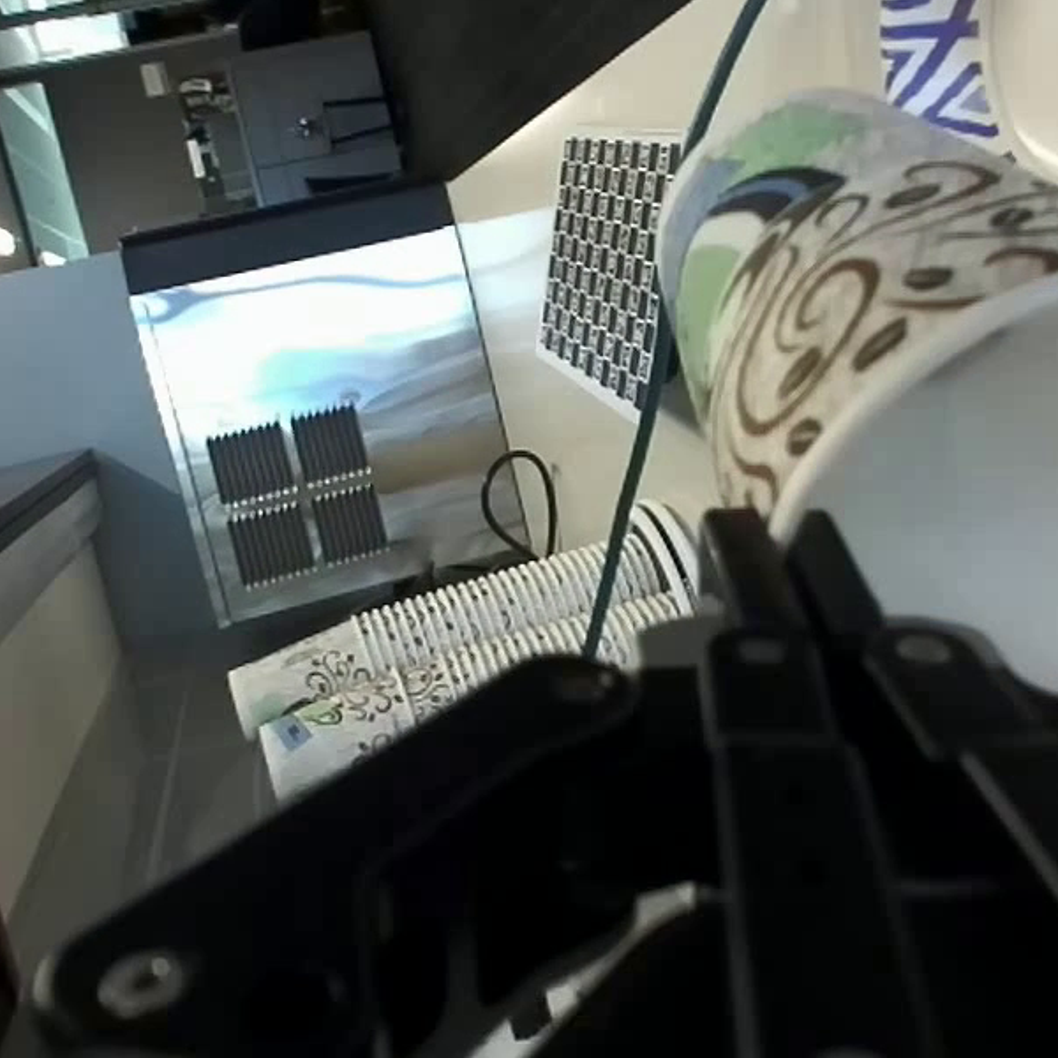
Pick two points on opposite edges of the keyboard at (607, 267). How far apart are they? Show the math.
Actual size: about 20.5 cm
Opposite edges: (592, 392), (624, 132)
Apparent size = sqrt((624 - 592)^2 + (392 - 132)^2) = 262 px
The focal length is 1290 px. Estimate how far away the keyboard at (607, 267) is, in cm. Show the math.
Depth = focal length * actual size / apparent size = 1290 * 20.5 / 262 = 100.9 cm
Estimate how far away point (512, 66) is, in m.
4.90
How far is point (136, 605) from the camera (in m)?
2.31
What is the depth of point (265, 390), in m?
1.89
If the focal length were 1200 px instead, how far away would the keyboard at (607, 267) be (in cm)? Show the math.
Depth = focal length * actual size / apparent size = 1200 * 20.5 / 262 = 93.9 cm
